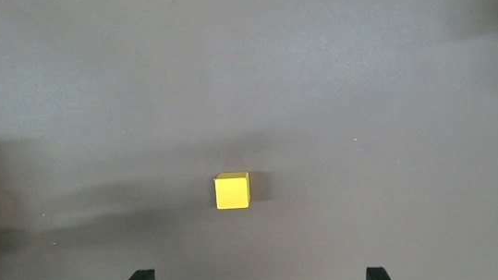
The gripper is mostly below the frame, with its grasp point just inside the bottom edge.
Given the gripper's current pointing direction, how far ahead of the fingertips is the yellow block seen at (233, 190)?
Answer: 394 millimetres
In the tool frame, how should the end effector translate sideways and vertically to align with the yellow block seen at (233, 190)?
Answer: left 67 millimetres / down 58 millimetres
